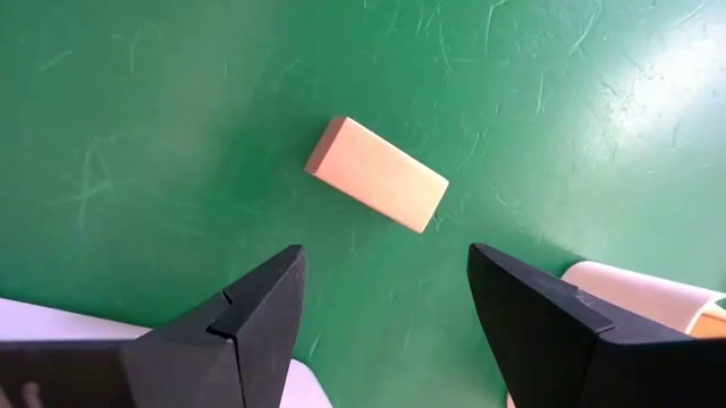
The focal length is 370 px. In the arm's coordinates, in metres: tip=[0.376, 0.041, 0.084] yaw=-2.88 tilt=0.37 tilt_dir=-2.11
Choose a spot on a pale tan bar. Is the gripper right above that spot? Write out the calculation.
Pale tan bar: at (378, 189)
Going straight down, the gripper lands at: (336, 220)
Gap right in the picture ≈ 0.014 m
Gap up in the picture ≈ 0.018 m
Picture right, in the arm's axes = (cos(yaw), sin(yaw)) = (cos(-2.88), sin(-2.88)) = (-0.966, -0.259)
Picture up, in the arm's axes = (-sin(yaw), cos(yaw)) = (0.259, -0.966)
Move = gap right · picture right + gap up · picture up = 0.014 · (-0.966, -0.259) + 0.018 · (0.259, -0.966) = (-0.009, -0.021) m
New position = tip + move = (0.376, 0.041) + (-0.009, -0.021) = (0.367, 0.020) m
Distance to move = √((-0.009)² + (-0.021)²) = 0.023 m
Lined up (within 0.02 m)? 0.023 ≥ 0.02, so no
